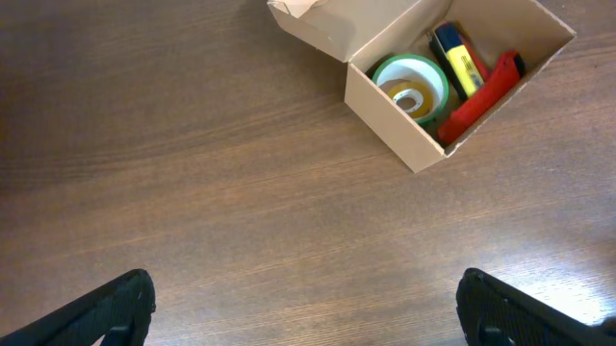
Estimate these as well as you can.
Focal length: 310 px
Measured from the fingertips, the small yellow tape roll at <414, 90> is 0.363 m away.
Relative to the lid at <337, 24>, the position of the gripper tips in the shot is lower.
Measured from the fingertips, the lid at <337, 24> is 0.314 m away.
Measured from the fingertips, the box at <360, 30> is 0.303 m away.
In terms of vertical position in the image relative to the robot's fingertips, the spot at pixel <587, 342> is further down.
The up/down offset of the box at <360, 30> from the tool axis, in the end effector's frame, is 0.064 m up.
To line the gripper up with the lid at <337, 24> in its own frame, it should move 0.031 m right and 0.069 m up.
